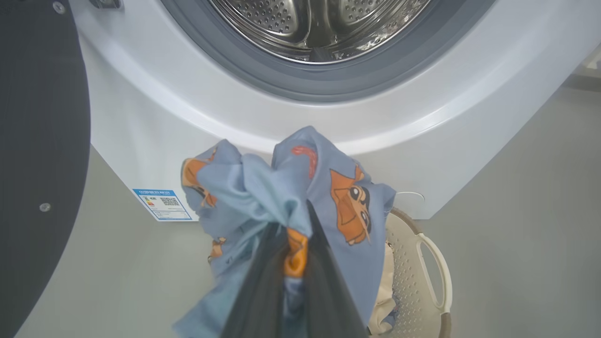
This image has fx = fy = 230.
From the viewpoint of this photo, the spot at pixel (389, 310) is 36.7 centimeters away.
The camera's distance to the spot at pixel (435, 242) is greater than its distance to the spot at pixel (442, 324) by 22.0 centimeters.
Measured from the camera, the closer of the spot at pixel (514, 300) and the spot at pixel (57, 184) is the spot at pixel (57, 184).
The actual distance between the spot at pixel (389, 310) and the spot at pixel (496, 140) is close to 30.6 centimeters.
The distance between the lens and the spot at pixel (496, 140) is 32.9 centimeters.
